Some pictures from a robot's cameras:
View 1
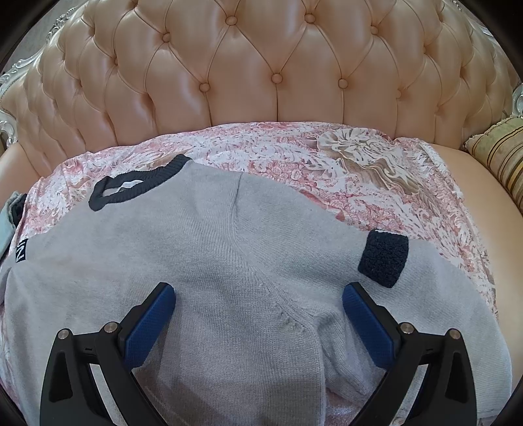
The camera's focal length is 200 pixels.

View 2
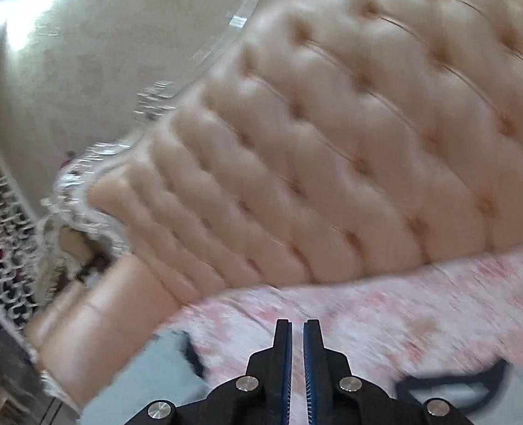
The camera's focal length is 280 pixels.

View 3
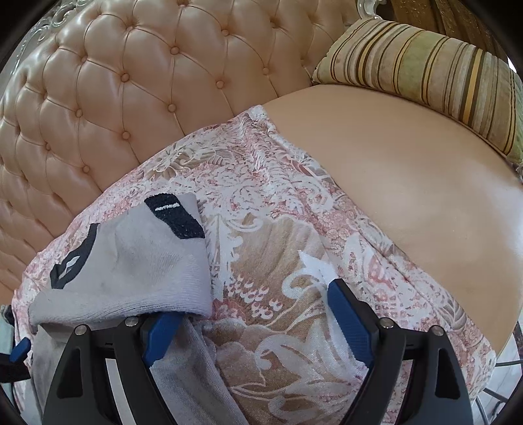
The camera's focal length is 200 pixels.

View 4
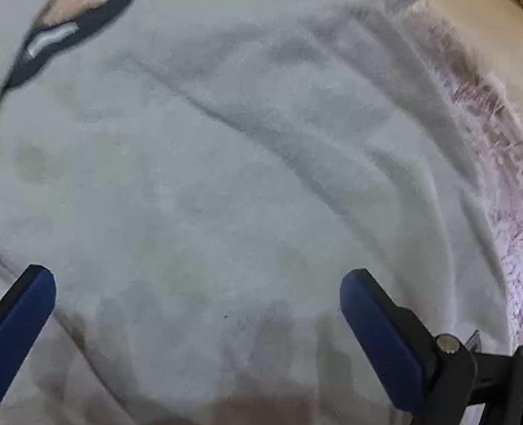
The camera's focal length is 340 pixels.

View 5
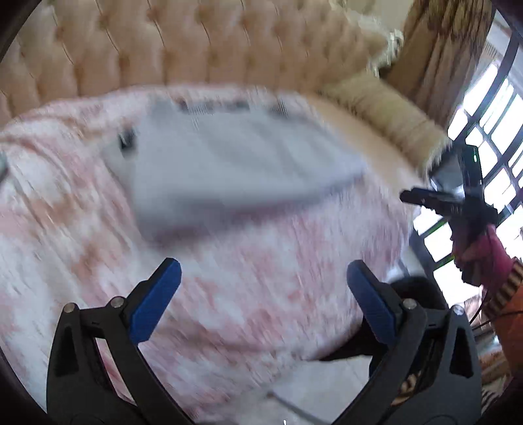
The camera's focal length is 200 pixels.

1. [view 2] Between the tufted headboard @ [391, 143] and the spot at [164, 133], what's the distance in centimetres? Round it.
57 cm
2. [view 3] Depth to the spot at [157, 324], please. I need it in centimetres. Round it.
7 cm
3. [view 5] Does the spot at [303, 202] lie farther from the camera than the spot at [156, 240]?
yes
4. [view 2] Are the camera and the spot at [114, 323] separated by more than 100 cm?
no
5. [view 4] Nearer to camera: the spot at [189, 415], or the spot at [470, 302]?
the spot at [189, 415]
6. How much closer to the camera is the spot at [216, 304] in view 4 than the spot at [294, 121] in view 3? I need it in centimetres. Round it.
15 cm
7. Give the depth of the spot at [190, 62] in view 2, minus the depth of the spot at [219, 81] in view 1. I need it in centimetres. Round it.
49 cm
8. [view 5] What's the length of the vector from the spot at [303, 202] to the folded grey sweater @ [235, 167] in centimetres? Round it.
9 cm
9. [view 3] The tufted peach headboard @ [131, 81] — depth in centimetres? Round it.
30 cm
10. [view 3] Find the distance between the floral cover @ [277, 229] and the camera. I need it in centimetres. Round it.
16 cm
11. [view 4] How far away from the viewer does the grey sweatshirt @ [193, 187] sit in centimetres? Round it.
18 cm
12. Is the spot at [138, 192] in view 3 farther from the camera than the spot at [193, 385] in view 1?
yes
